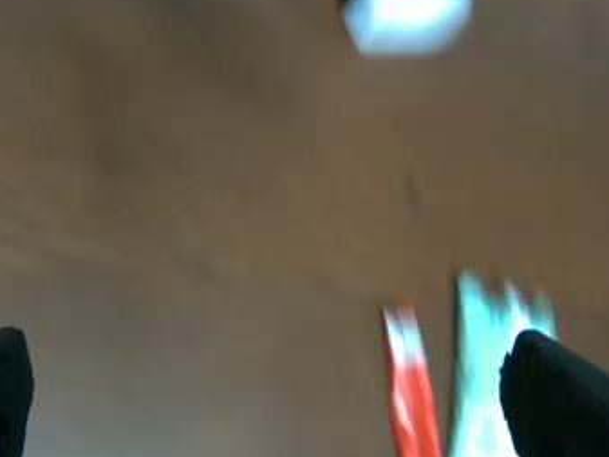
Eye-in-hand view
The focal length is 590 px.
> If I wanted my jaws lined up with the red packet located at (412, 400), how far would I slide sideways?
Right 10.7 centimetres
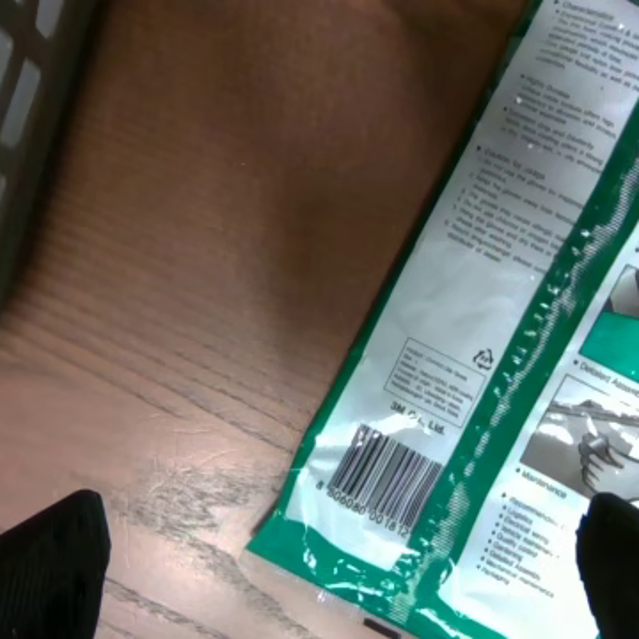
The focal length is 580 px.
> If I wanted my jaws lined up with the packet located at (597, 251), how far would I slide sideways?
Right 9.8 centimetres
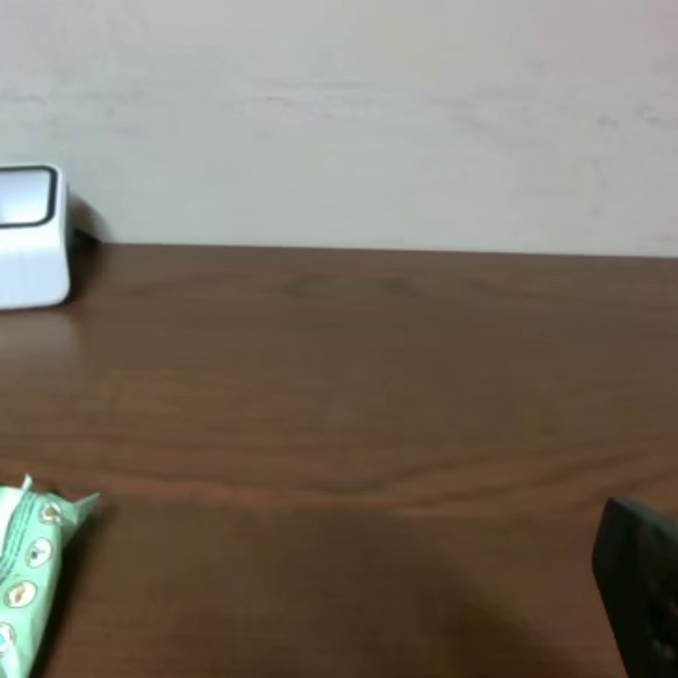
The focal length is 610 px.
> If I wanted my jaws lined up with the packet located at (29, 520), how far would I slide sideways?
Left 11.2 centimetres
